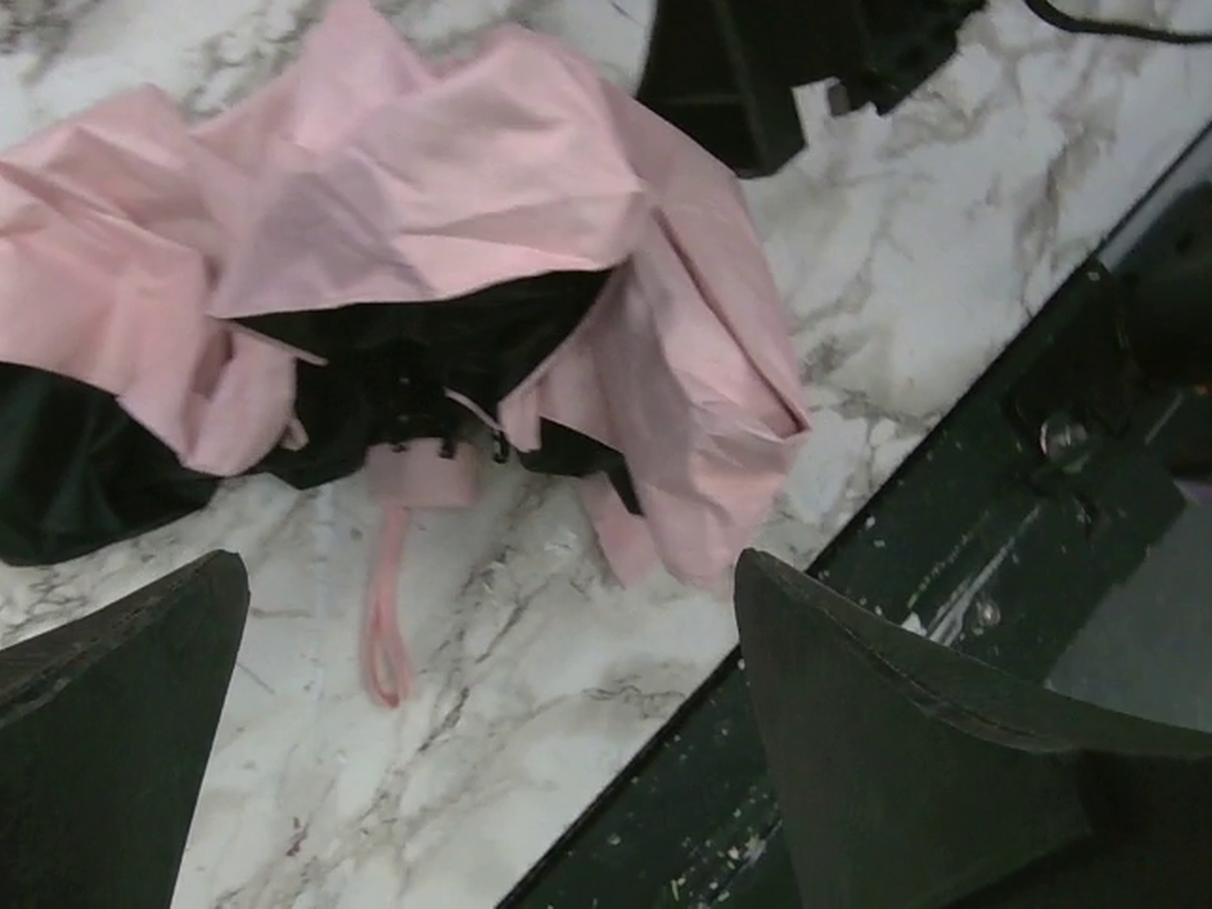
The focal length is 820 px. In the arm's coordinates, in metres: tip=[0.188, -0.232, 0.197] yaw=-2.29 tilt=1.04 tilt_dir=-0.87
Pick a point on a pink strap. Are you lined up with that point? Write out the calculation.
Pink strap: pixel (389, 673)
Spot straight below the gripper: (388, 580)
Offset right in the image: about 0.001 m
Offset up in the image: about -0.036 m
Image right, in the arm's axes = (cos(yaw), sin(yaw)) = (cos(-2.29), sin(-2.29)) = (-0.659, -0.752)
Image up, in the arm's axes = (-sin(yaw), cos(yaw)) = (0.752, -0.659)
Move = offset right * image right + offset up * image up = 0.001 * (-0.659, -0.752) + (-0.036) * (0.752, -0.659) = (-0.028, 0.023) m
Target = tip + move = (0.188, -0.232) + (-0.028, 0.023) = (0.160, -0.209) m
Distance to move = sqrt((-0.028)^2 + 0.023^2) = 0.036 m
Lined up (within 0.02 m)? 0.036 >= 0.02, so no
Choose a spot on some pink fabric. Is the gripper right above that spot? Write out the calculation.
Pink fabric: pixel (400, 180)
Spot straight below the gripper: (388, 580)
Offset right in the image: about -0.020 m
Offset up in the image: about 0.058 m
Image right, in the arm's axes = (cos(yaw), sin(yaw)) = (cos(-2.29), sin(-2.29)) = (-0.659, -0.752)
Image up, in the arm's axes = (-sin(yaw), cos(yaw)) = (0.752, -0.659)
Move = offset right * image right + offset up * image up = -0.020 * (-0.659, -0.752) + 0.058 * (0.752, -0.659) = (0.057, -0.023) m
Target = tip + move = (0.188, -0.232) + (0.057, -0.023) = (0.245, -0.255) m
Distance to move = sqrt(0.057^2 + (-0.023)^2) = 0.061 m
Lined up (within 0.02 m)? 0.061 >= 0.02, so no
